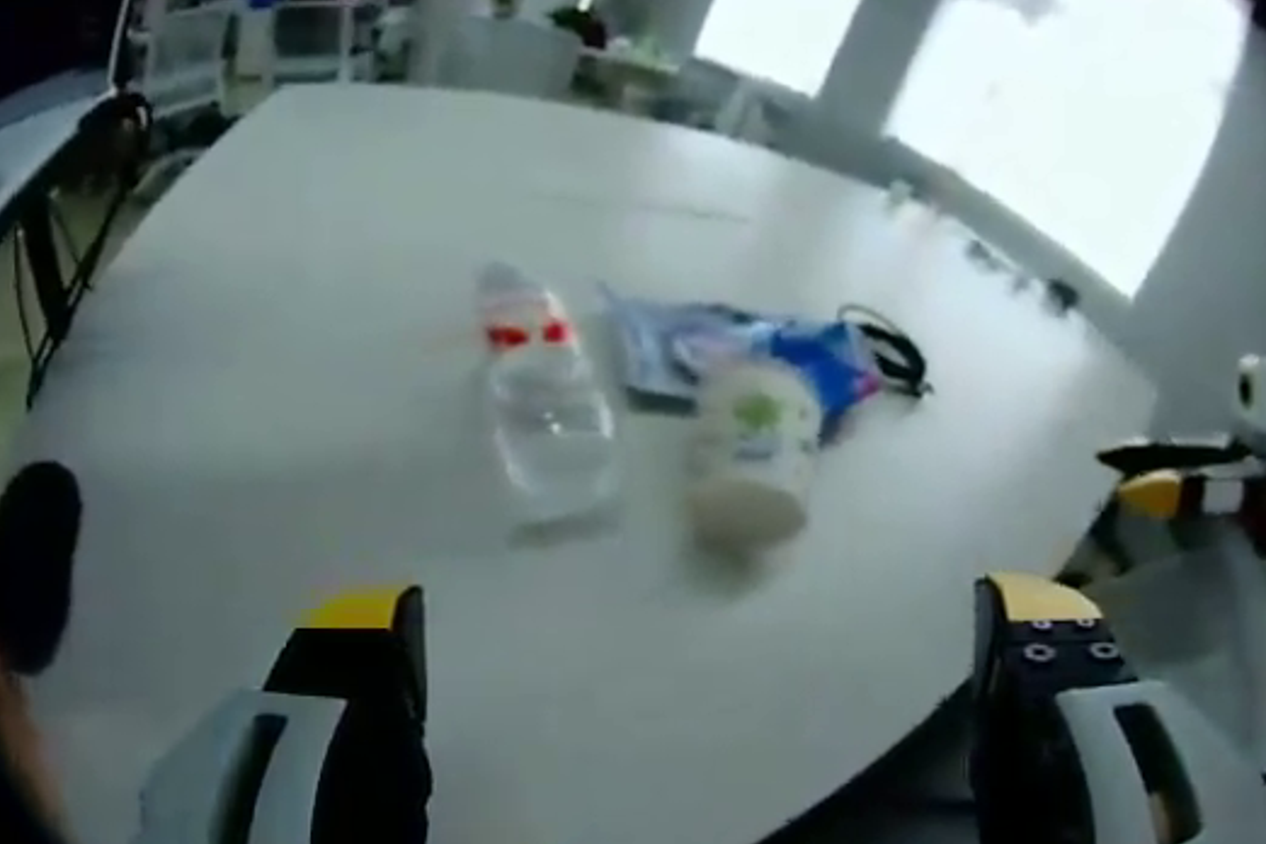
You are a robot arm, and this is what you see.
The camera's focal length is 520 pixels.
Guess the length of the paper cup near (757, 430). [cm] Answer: Roughly 10cm.
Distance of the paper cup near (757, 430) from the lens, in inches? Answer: Close to 10in.
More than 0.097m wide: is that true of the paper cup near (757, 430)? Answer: nope
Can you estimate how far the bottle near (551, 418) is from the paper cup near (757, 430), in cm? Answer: Straight line: 10cm.
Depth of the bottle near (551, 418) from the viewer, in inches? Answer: About 9in from the camera.
